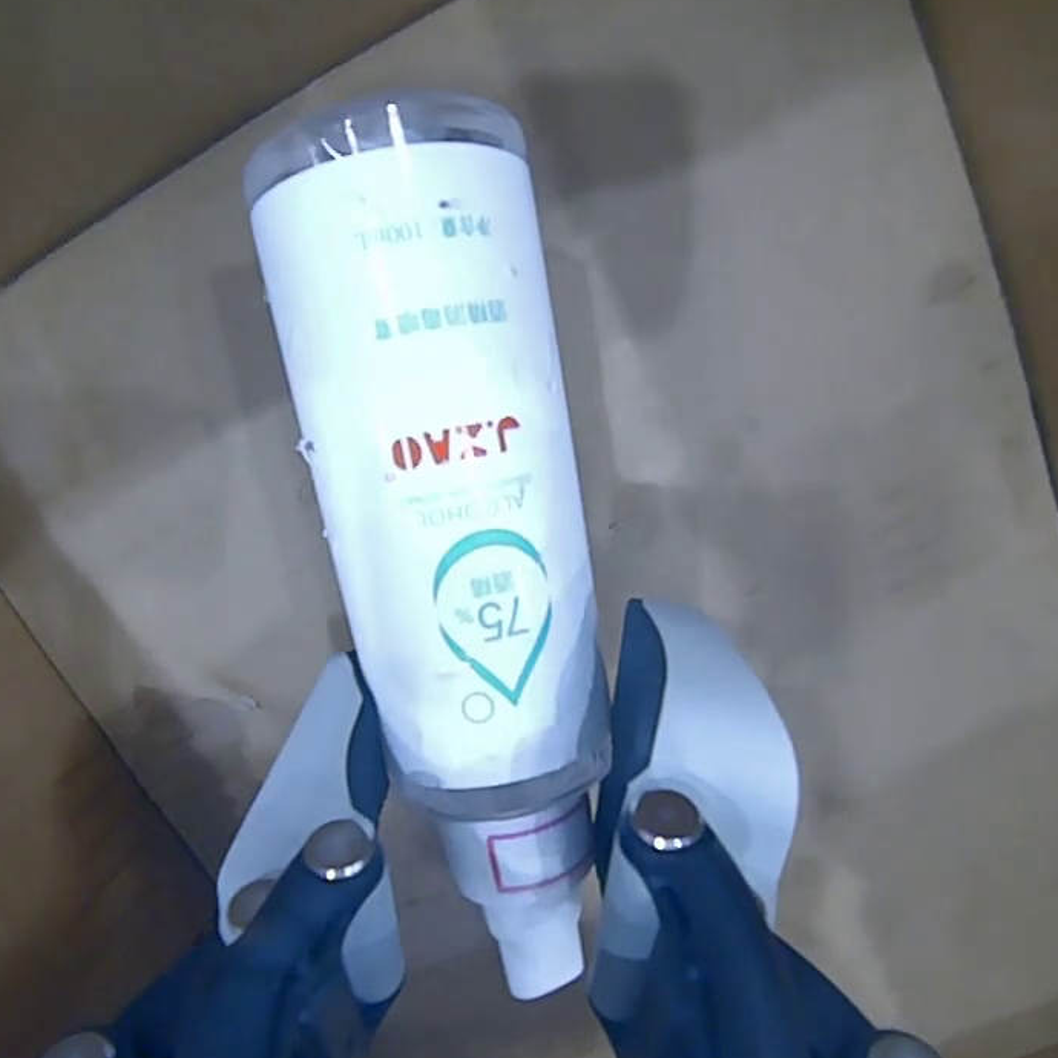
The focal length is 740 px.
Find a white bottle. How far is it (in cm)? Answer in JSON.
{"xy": [394, 220], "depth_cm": 8.1}
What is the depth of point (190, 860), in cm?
18.7
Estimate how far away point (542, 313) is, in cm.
9.5
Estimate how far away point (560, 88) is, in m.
0.13
